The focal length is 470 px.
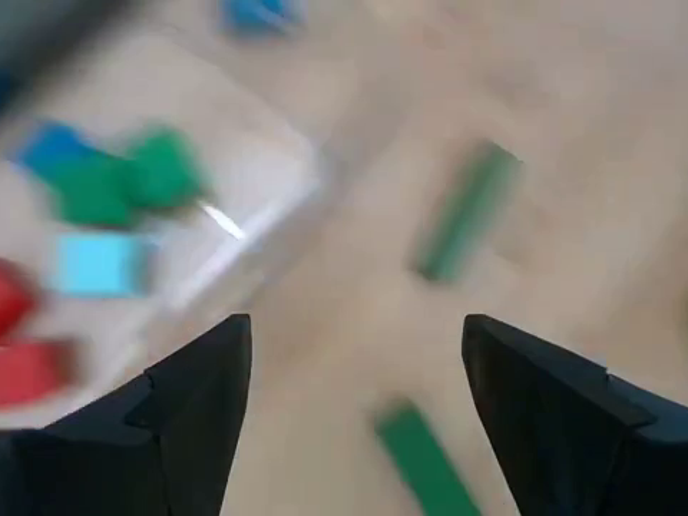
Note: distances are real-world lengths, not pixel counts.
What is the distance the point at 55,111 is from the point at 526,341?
26.2cm

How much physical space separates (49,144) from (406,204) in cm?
18.6

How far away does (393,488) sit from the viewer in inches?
9.50

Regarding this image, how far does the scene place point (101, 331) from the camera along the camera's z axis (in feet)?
0.761

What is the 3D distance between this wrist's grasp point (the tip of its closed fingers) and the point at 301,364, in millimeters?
140

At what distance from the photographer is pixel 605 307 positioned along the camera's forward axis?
266mm

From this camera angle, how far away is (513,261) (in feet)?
0.861

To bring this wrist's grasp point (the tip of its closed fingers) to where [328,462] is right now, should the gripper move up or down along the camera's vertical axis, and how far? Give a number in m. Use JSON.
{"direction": "down", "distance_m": 0.086}

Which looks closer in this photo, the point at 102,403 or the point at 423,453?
the point at 102,403

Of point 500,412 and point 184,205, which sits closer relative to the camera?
point 500,412

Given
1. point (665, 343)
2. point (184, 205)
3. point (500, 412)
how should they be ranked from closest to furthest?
point (500, 412) < point (184, 205) < point (665, 343)

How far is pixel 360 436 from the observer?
242 mm

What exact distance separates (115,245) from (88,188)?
0.102ft

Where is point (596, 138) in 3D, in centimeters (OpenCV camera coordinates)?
(14.5, -6.9, 27.6)

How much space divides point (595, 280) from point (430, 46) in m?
0.161

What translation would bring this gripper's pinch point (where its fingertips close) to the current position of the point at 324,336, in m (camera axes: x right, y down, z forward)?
(-0.013, 0.021, 0.136)

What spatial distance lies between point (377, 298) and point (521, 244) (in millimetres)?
86

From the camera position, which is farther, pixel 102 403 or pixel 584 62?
pixel 584 62

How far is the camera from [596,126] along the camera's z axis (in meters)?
0.277

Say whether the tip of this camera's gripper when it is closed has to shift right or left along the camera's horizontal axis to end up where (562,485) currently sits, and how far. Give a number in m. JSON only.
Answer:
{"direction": "right", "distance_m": 0.031}

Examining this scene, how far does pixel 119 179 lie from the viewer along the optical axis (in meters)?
0.219

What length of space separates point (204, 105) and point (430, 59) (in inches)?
5.15

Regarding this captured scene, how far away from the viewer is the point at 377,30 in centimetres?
26.8

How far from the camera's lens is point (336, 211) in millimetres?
254

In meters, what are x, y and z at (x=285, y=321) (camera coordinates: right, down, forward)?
(-0.031, 0.034, 0.244)

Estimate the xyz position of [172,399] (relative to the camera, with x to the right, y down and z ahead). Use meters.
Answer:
(-0.025, 0.020, 0.065)

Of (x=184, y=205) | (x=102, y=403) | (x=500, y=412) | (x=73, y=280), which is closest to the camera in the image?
(x=102, y=403)
